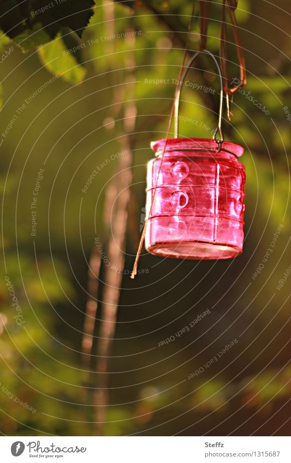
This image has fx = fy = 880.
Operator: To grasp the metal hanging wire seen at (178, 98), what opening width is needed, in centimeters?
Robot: roughly 3.7 cm
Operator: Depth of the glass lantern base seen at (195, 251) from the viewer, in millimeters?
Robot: roughly 703 mm
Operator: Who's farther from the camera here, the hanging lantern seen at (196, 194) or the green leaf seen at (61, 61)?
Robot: the green leaf
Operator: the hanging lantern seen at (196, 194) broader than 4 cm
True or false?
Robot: true
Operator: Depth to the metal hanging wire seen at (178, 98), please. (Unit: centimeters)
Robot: roughly 67.7 cm
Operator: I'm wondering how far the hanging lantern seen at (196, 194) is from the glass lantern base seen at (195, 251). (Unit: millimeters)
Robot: roughly 77 mm
